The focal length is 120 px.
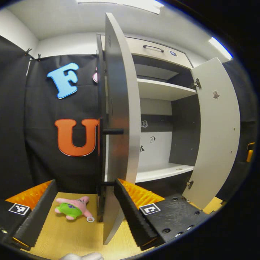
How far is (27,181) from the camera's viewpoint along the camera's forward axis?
20.49 inches

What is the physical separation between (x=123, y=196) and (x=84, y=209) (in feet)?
2.16

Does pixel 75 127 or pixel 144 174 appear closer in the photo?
pixel 144 174

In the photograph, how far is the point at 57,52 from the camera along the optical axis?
73.2 centimetres

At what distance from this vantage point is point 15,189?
38.3cm

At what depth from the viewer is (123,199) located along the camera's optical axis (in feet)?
0.35

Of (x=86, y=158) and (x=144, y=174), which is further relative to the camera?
(x=86, y=158)

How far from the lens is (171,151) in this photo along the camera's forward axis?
0.81m

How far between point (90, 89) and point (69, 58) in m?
0.42

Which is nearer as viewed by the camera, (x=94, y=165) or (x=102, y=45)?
(x=102, y=45)

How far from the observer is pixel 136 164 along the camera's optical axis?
0.480 ft

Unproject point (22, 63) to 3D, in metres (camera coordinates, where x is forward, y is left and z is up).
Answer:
(0.466, 0.761, 0.642)

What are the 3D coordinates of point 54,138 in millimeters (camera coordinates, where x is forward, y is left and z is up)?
(695, 538, -71)

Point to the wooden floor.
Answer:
(71,235)

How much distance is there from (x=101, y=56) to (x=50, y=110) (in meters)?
0.61

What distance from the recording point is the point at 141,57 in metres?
0.45

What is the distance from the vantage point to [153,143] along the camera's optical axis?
2.536ft

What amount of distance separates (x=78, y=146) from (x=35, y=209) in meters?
0.78
